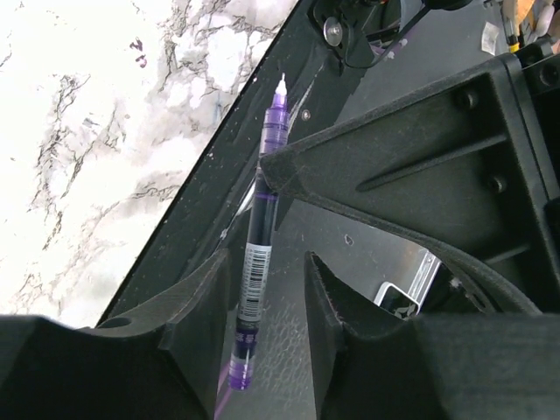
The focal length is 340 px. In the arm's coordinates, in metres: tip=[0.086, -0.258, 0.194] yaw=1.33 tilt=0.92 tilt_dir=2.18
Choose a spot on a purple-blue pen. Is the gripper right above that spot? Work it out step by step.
Purple-blue pen: at (276, 117)
Spot straight below the gripper: (130, 198)
Gap right in the picture: about -0.002 m
Gap up in the picture: about 0.058 m
Picture right, in the arm's axes = (cos(yaw), sin(yaw)) = (cos(1.33), sin(1.33)) = (0.238, 0.971)
Picture up, in the arm's axes = (-sin(yaw), cos(yaw)) = (-0.971, 0.238)
Move = gap right * picture right + gap up * picture up = -0.002 * (0.238, 0.971) + 0.058 * (-0.971, 0.238) = (-0.057, 0.012) m
Target = tip + move = (0.086, -0.258) + (-0.057, 0.012) = (0.029, -0.246) m
Length of the move = sqrt((-0.057)^2 + 0.012^2) = 0.058 m
Lined up (within 0.02 m)? 0.058 >= 0.02, so no
